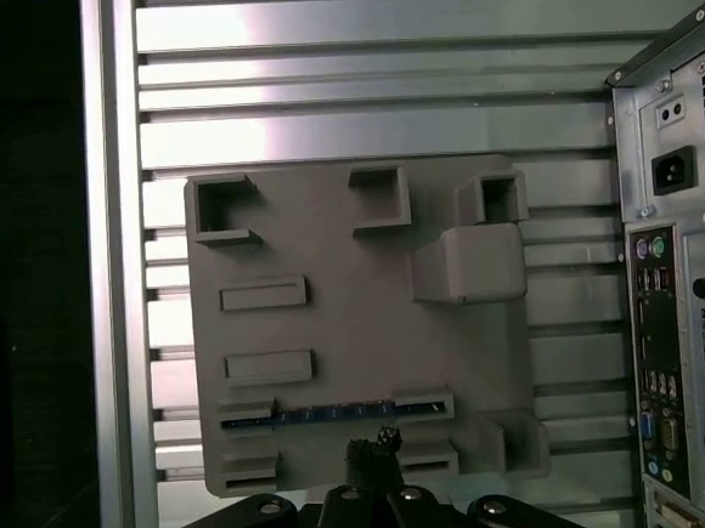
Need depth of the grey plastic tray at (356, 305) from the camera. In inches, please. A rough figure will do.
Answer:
Approximately 12 in.
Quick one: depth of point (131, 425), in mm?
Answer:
Estimated at 309 mm.
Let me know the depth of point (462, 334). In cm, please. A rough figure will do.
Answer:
Maybe 31 cm.
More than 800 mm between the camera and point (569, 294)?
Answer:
Nope
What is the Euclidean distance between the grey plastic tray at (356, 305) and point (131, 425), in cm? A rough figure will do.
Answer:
Estimated: 17 cm.
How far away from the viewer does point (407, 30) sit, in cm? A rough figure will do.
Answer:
Maybe 33 cm.
